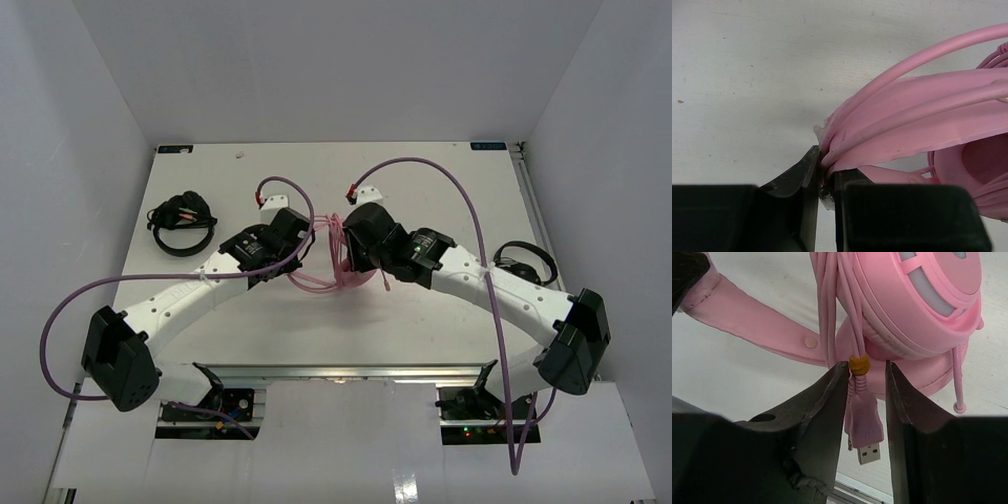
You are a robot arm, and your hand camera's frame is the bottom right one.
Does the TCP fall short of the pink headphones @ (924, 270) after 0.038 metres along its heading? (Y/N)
N.

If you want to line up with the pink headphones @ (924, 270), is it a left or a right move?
Right.

